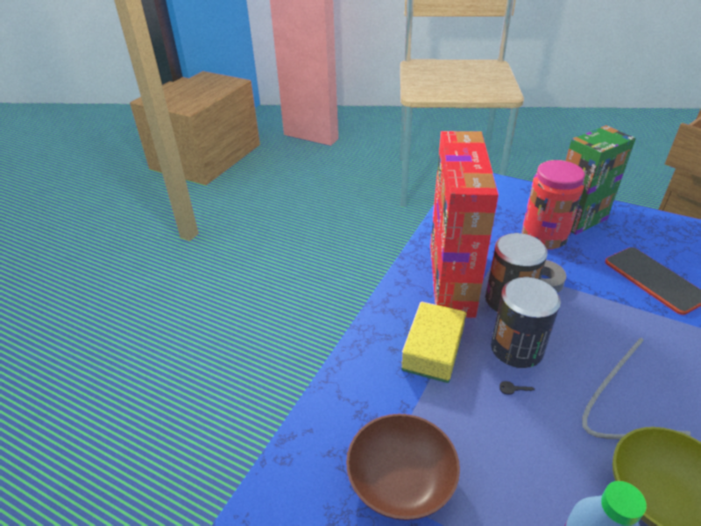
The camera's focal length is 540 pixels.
[request] Can you tell how far the jar at (554, 202) is from the camera?
A) 55.6 centimetres B) 88.2 centimetres C) 140.1 centimetres D) 35.0 centimetres
[reply] B
[request] Can you tell how far the box at (462, 220) is from the camera?
A) 150.2 centimetres B) 33.5 centimetres C) 71.0 centimetres D) 317.8 centimetres
[reply] C
[request] Can you tell how far the bowl at (403, 466) is from the camera?
A) 123.6 centimetres B) 63.6 centimetres
[reply] B
